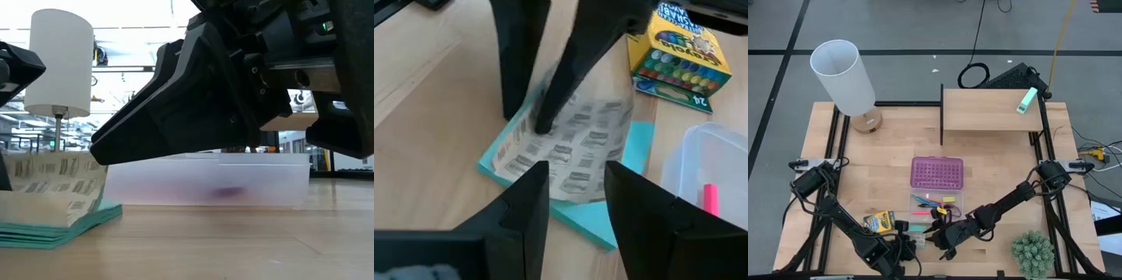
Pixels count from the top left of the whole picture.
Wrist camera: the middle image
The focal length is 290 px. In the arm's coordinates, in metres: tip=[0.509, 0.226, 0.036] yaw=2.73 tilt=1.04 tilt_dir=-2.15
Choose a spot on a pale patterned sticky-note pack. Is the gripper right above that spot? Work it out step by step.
Pale patterned sticky-note pack: at (568, 142)
Spot straight below the gripper: (546, 209)
Error right in the picture ≈ 0.011 m
Error up in the picture ≈ 0.038 m
Picture right, in the arm's axes = (cos(yaw), sin(yaw)) = (cos(2.73), sin(2.73)) = (-0.916, 0.400)
Picture up, in the arm's axes = (-sin(yaw), cos(yaw)) = (-0.400, -0.916)
Move = error right * picture right + error up * picture up = 0.011 * (-0.916, 0.400) + 0.038 * (-0.400, -0.916) = (-0.025, -0.030) m
New position = tip + move = (0.509, 0.226) + (-0.025, -0.030) = (0.484, 0.196) m
Length of the move = sqrt((-0.025)^2 + (-0.030)^2) = 0.039 m
Lined up (within 0.02 m)? 0.039 >= 0.02, so no
